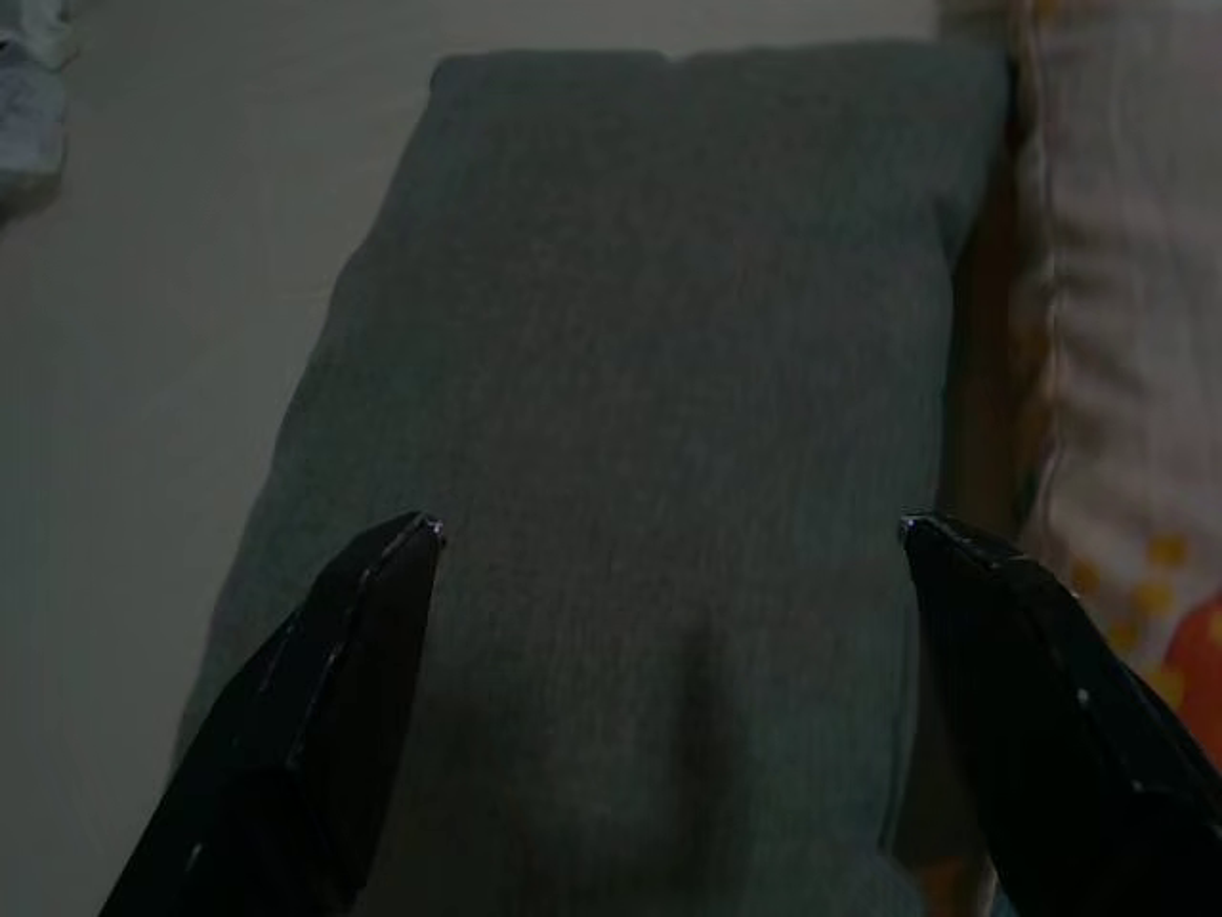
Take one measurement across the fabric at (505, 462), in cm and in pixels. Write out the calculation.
True size ≈ 21.2 cm
Endpoints: (280, 438), (910, 506)
Size in the image = √((910 - 280)² + (506 - 438)²) = 634 px
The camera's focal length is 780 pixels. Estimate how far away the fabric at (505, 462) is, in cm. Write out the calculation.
Distance from the camera = focal length × true size / size in the image = 780 × 21.2 / 634 = 26.1 cm
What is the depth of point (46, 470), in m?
0.429
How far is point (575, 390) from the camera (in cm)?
24.5
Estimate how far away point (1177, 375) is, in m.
0.217
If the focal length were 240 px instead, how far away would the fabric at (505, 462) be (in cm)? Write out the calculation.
Distance from the camera = focal length × true size / size in the image = 240 × 21.2 / 634 = 8.0 cm
